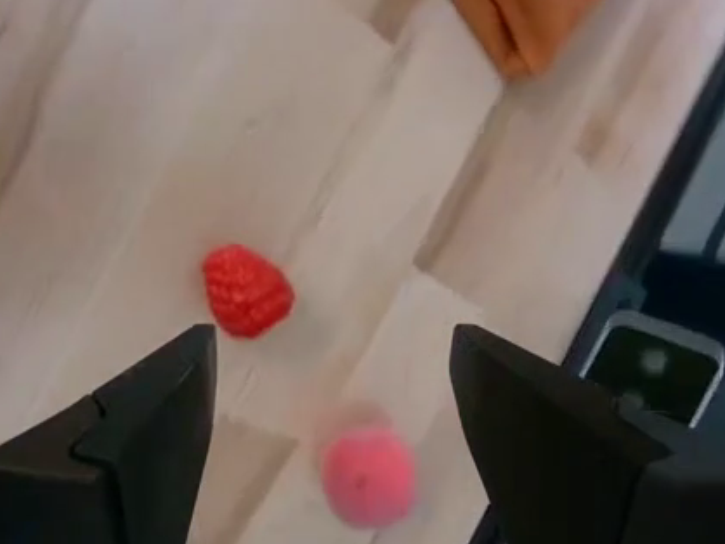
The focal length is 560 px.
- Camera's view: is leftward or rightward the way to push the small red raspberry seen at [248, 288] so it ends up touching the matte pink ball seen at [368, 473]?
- Rightward.
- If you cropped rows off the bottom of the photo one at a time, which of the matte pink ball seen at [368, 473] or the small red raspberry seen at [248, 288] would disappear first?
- The matte pink ball.
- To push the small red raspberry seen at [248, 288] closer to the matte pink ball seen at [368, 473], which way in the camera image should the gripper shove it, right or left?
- Right.
